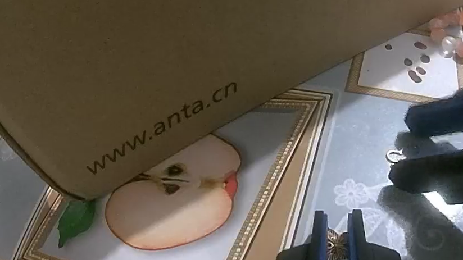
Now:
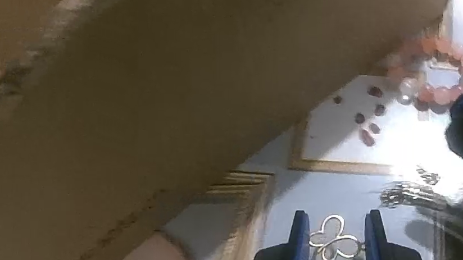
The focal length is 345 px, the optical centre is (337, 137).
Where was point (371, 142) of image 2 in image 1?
[418, 80]
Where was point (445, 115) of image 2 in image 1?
out of view
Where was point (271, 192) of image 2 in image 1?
[330, 107]
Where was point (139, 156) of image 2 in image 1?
[230, 34]
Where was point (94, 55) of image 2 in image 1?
out of view
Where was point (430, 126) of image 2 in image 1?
out of view
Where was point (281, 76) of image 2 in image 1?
[354, 5]
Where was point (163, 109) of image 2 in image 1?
out of view
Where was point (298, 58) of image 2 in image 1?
out of view
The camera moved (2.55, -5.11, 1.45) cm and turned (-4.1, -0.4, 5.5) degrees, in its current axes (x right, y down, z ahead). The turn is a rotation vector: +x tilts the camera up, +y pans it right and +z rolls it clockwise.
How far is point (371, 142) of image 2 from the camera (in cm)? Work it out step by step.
Same point in image 1: (418, 80)
Lens distortion: small
Corrected for the turn = (418, 80) rotated by (4.1, 0.4, -5.5) degrees = (415, 46)
Parallax in y = 46 - 142 = -96 px
Pixels from centre = 46 - 137 = -91 px
Depth = (focal length * move down - pixels from centre * move ahead) / parallax = (345 * (-5.11) - (-91) * 1.45) / (-96) = (-1762.95 - (-131.95)) / (-96) = -1631 / (-96) = 17.0 cm
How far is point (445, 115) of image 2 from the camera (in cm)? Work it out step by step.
Same point in image 1: out of view, so can't triangulate
Depth ≈ 17.5 cm
